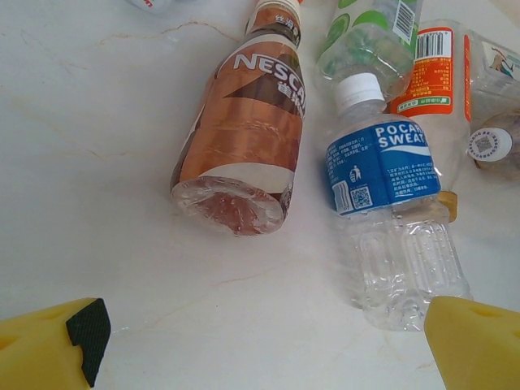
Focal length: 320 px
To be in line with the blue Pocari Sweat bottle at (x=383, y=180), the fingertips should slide 2.7 inches right.
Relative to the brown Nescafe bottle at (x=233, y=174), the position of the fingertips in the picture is lower.
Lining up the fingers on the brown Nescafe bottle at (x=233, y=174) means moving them 0.5 inches left and 1.0 inches up.
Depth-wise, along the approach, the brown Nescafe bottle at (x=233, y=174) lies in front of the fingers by 1.9 inches.
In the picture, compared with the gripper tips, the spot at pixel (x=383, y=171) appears higher.
